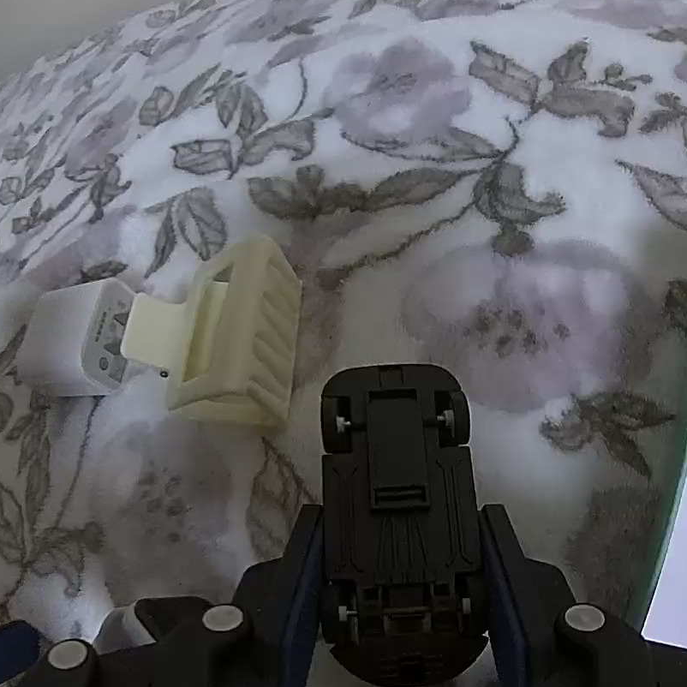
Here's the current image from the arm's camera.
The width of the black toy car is three centimetres.
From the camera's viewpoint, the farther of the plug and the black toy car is the plug.
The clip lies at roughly thirteen centimetres from the camera.
